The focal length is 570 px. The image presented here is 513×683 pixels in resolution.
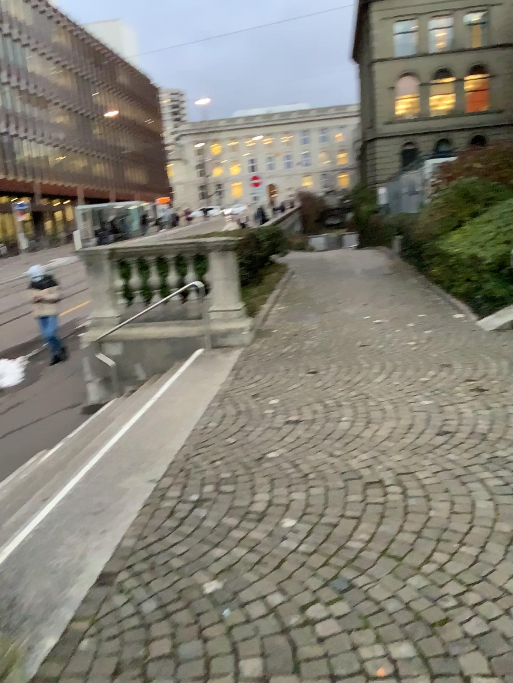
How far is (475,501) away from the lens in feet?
9.90

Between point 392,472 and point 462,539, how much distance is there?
0.78 metres

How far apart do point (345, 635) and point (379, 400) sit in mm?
2791

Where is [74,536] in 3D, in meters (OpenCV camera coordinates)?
(-0.98, 1.10, 3.06)

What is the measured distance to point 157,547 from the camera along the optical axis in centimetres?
289

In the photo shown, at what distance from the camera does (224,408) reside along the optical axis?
4.86 m

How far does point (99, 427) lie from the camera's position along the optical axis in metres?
4.88

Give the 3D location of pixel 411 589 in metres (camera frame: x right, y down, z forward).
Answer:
(0.65, 1.06, 2.34)

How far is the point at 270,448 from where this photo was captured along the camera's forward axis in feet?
13.1

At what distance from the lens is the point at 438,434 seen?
396 centimetres

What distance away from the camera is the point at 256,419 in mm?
4570

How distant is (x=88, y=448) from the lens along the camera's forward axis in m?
4.40

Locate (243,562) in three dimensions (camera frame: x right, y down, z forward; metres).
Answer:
(-0.06, 1.09, 2.69)

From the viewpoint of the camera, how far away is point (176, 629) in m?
2.28

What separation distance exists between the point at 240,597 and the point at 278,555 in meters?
0.34

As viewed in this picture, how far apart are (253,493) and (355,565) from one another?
36.8 inches

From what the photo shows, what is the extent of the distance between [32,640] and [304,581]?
1.13m
